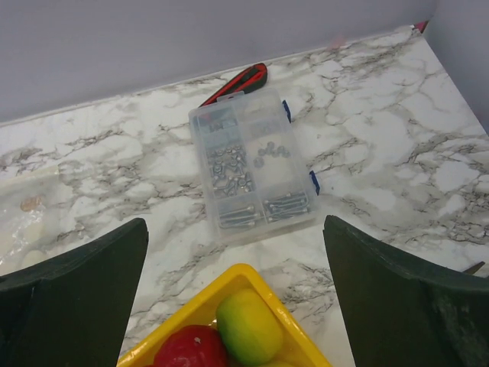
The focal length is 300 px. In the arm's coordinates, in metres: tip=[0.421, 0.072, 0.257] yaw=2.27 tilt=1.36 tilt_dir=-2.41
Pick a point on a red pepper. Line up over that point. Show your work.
Red pepper: pixel (195, 345)
Going straight down, the gripper lands at: (265, 284)
Gap right in the picture ≈ -0.065 m
Gap up in the picture ≈ -0.056 m
Picture right, in the arm's axes = (cos(yaw), sin(yaw)) = (cos(2.27), sin(2.27)) = (-0.644, 0.765)
Picture up, in the arm's axes = (-sin(yaw), cos(yaw)) = (-0.765, -0.644)
Move = gap right × picture right + gap up × picture up = -0.065 × (-0.644, 0.765) + (-0.056) × (-0.765, -0.644) = (0.085, -0.014) m
Target = tip + move = (0.421, 0.072) + (0.085, -0.014) = (0.506, 0.058) m
Length of the move = √(0.085² + (-0.014)²) = 0.086 m
Lined up before moving (within 0.02 m)? 0.086 ≥ 0.02, so no
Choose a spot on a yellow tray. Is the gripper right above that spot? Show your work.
Yellow tray: pixel (299, 351)
Going straight down, the gripper lands at: (265, 284)
Gap right in the picture ≈ 0.030 m
Gap up in the picture ≈ -0.061 m
Picture right, in the arm's axes = (cos(yaw), sin(yaw)) = (cos(2.27), sin(2.27)) = (-0.644, 0.765)
Picture up, in the arm's axes = (-sin(yaw), cos(yaw)) = (-0.765, -0.644)
Move = gap right × picture right + gap up × picture up = 0.030 × (-0.644, 0.765) + (-0.061) × (-0.765, -0.644) = (0.027, 0.062) m
Target = tip + move = (0.421, 0.072) + (0.027, 0.062) = (0.448, 0.134) m
Length of the move = √(0.027² + 0.062²) = 0.068 m
Lined up (within 0.02 m)? 0.068 ≥ 0.02, so no
